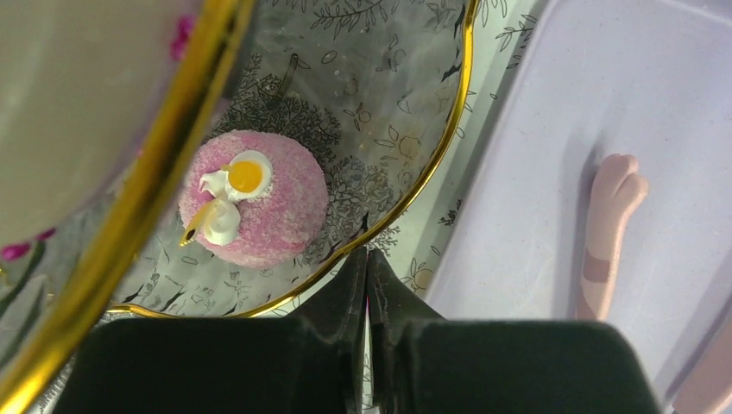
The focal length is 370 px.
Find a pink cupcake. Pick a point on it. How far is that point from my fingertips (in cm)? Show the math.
Where the fingertips would meet: at (367, 257), depth ≈ 14.9 cm
Pink cupcake: at (252, 203), depth ≈ 13.5 cm
Ahead = object depth − fingertip depth = 13.5 − 14.9 = -1.4 cm
Right of the fingertips ≈ -4.2 cm
Down from the fingertips ≈ -2.1 cm
Straight-line distance = √(ahead² + right² + down²) = √((-1.4)² + (-4.2)² + (-2.1)²) = 4.9 cm
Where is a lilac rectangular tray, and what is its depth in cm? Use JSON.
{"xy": [621, 90], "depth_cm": 15.0}
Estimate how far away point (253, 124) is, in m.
0.166
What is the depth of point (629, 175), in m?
0.136
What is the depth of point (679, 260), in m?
0.158
